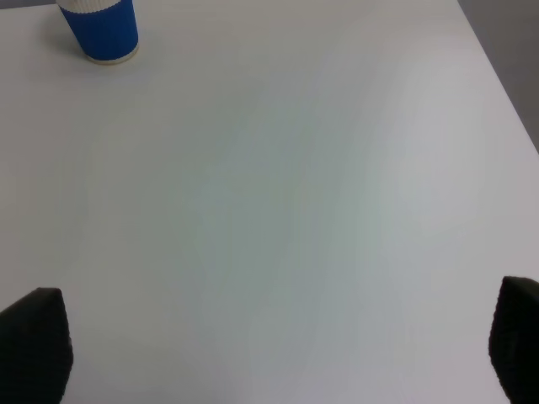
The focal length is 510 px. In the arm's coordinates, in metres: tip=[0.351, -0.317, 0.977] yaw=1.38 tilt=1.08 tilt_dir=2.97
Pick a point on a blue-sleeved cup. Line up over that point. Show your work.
Blue-sleeved cup: pixel (99, 29)
Going straight down, the gripper lands: below the image
Error right in the image ≈ -0.164 m
Error up in the image ≈ 0.372 m
Image right, in the arm's axes = (cos(yaw), sin(yaw)) = (cos(1.38), sin(1.38)) = (0.190, 0.982)
Image up, in the arm's axes = (-sin(yaw), cos(yaw)) = (-0.982, 0.190)
Move = error right · image right + error up · image up = -0.164 · (0.190, 0.982) + 0.372 · (-0.982, 0.190) = (-0.396, -0.090) m
Target = tip + move = (0.351, -0.317) + (-0.396, -0.090) = (-0.045, -0.407) m
Length of the move = √((-0.396)² + (-0.090)²) = 0.406 m
Lined up to begin with (within 0.02 m)? 0.406 ≥ 0.02, so no
